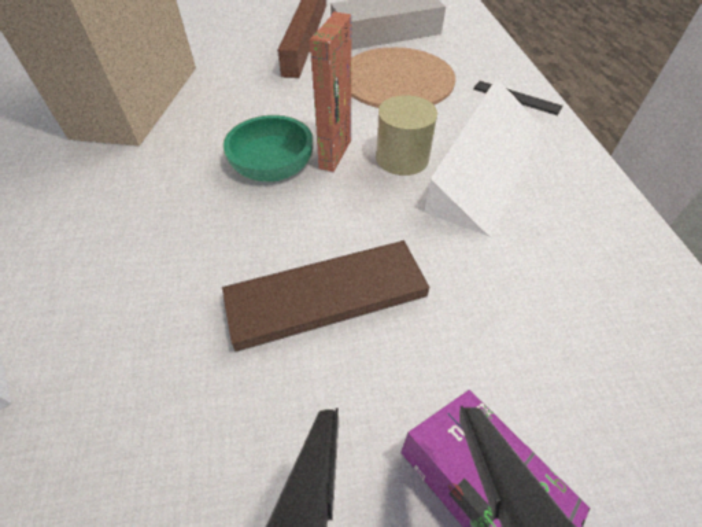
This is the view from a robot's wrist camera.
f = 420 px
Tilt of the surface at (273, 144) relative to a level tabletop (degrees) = 0
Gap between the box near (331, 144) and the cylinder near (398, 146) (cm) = 2
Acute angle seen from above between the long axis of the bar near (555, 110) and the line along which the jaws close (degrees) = 33
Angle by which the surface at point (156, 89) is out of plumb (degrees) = 0
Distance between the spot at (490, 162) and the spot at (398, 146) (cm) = 6
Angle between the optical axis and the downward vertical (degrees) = 38
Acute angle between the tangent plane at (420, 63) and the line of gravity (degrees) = 90
